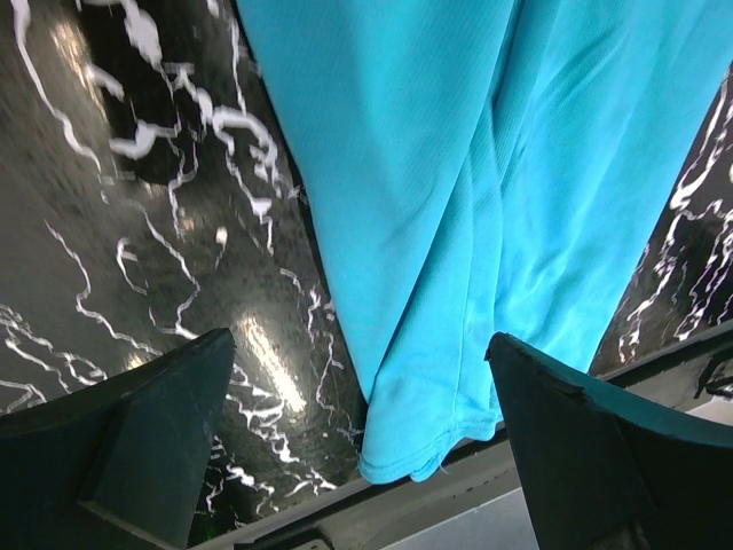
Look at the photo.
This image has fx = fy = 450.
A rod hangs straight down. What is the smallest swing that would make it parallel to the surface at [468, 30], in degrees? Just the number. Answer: 75
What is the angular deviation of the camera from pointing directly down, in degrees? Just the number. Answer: 43
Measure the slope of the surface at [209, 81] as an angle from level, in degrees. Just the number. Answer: 0
